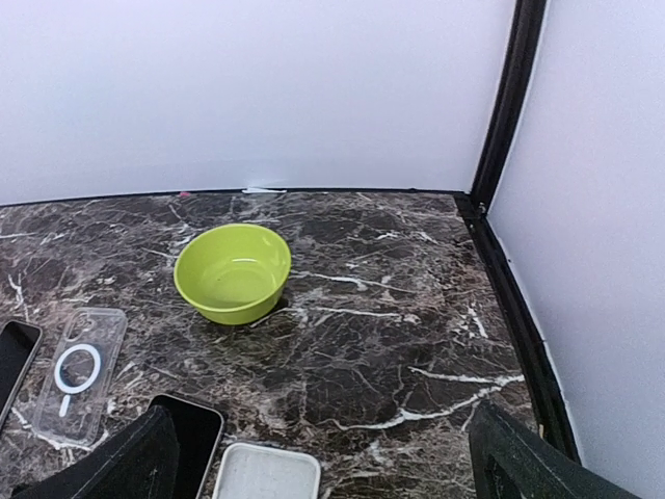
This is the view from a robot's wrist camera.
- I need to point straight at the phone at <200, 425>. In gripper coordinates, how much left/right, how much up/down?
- Shift 10.2 centimeters left and 15.4 centimeters down.
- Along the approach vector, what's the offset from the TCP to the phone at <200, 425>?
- Looks like 10.8 centimeters.
